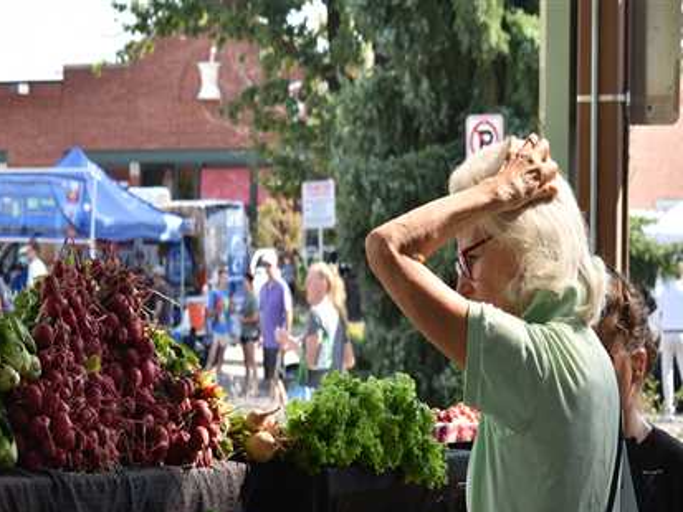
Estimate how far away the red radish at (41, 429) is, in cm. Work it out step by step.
Endpoints: (41, 415), (41, 440)
Real span ≈ 7.5 cm
Apparent span = 440 - 415 = 25 px
Focal length ≈ 1470 px
Depth = focal length * real span / apparent span = 1470 * 7.5 / 25 = 441.0 cm
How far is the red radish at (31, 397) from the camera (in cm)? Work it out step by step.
Endpoints: (33, 383), (33, 411)
Real span ≈ 8.3 cm
Apparent span = 411 - 383 = 28 px
Depth = focal length * real span / apparent span = 1470 * 8.3 / 28 = 435.8 cm
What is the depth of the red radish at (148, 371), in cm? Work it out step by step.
Endpoints: (148, 359), (152, 384)
Real span ≈ 8.4 cm
Apparent span = sqrt((152 - 148)^2 + (384 - 359)^2) = 25 px
Depth = focal length * real span / apparent span = 1470 * 8.4 / 25 = 493.9 cm
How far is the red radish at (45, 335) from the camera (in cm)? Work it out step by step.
Endpoints: (42, 323), (42, 350)
Real span ≈ 8.6 cm
Apparent span = 350 - 323 = 27 px
Depth = focal length * real span / apparent span = 1470 * 8.6 / 27 = 468.2 cm
